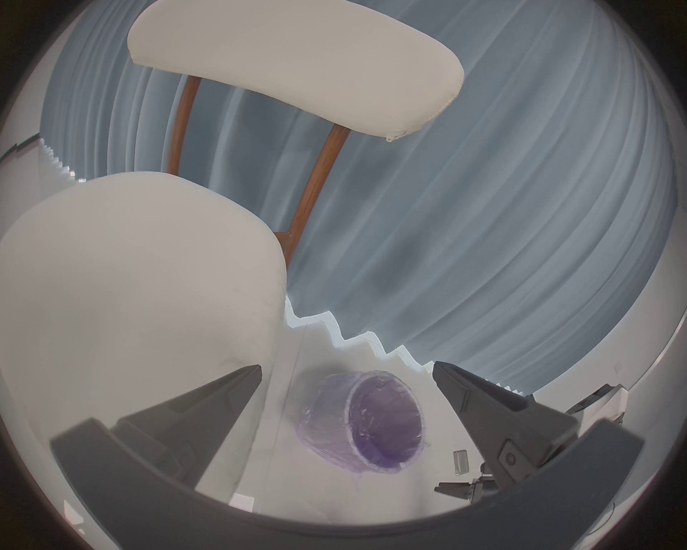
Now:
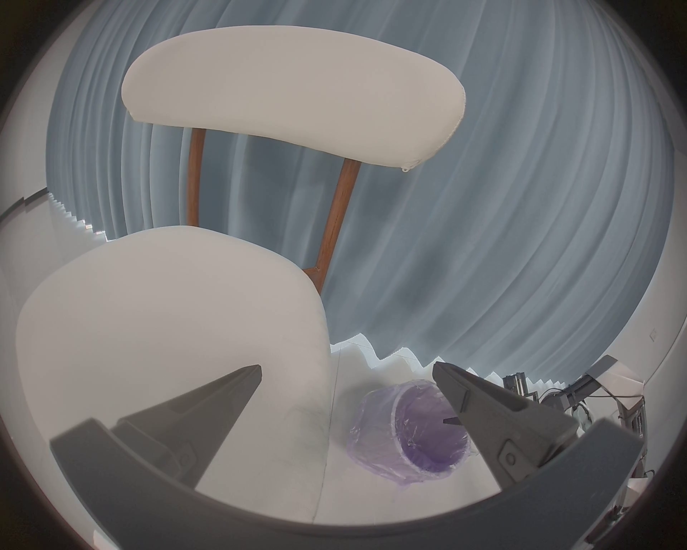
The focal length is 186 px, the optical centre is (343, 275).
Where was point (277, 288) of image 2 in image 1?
[241, 242]
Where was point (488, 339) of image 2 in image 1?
[453, 336]
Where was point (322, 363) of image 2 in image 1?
[271, 320]
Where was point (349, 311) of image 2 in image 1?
[319, 286]
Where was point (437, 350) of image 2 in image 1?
[401, 339]
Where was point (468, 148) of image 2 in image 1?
[464, 144]
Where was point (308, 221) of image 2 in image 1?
[290, 187]
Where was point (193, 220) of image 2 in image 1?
[173, 169]
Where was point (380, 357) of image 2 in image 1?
[345, 337]
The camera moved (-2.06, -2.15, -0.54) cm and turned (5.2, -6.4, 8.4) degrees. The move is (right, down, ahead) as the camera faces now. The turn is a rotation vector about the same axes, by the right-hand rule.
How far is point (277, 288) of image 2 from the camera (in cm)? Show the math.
Same point in image 1: (241, 242)
Lens distortion: too large to triangulate
Depth ≈ 23.1 cm
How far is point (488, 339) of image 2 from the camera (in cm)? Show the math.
Same point in image 1: (453, 336)
Lens distortion: too large to triangulate
Depth ≈ 61.5 cm
